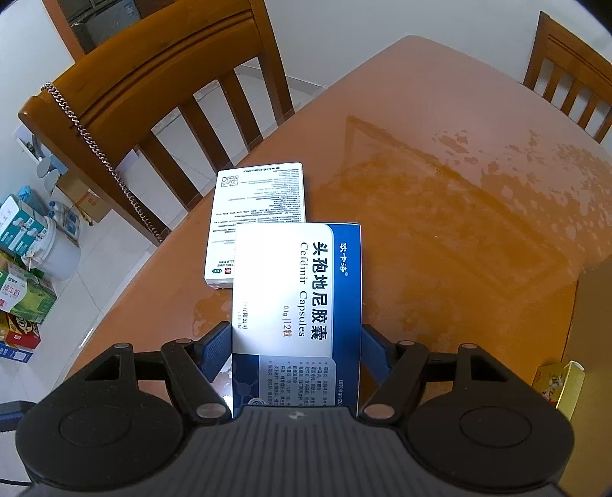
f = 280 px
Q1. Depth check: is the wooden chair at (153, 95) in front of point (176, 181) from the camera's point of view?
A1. Yes

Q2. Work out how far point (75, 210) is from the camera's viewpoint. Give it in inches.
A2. 47.1 in

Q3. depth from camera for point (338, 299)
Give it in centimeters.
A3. 13.3 cm

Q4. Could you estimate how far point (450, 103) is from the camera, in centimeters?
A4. 27.7 cm

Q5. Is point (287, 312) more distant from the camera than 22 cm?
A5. No

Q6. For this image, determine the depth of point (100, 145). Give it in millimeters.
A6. 271 mm

